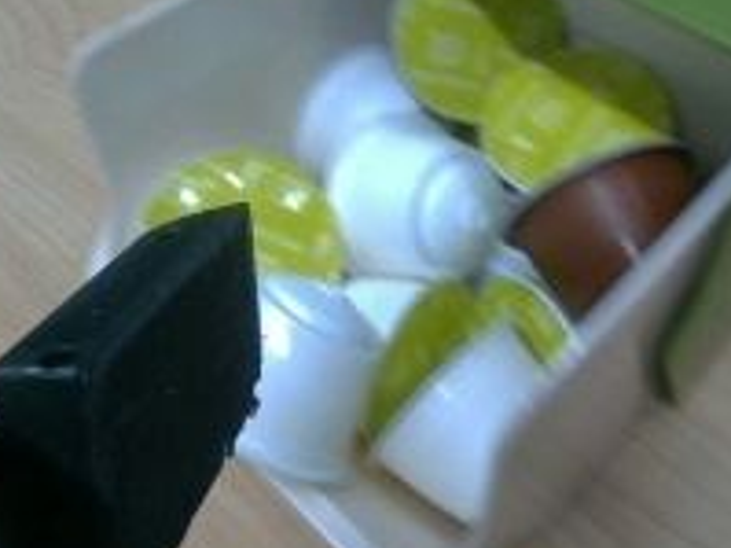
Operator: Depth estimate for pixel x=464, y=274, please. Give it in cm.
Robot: 22 centimetres
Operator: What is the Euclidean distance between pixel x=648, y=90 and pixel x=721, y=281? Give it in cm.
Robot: 7 centimetres
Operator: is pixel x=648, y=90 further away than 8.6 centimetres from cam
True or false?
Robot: True
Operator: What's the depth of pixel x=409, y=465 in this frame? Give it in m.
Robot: 0.19 metres
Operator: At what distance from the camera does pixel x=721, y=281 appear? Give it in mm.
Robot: 178 millimetres
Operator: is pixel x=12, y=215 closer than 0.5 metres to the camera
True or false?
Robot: True
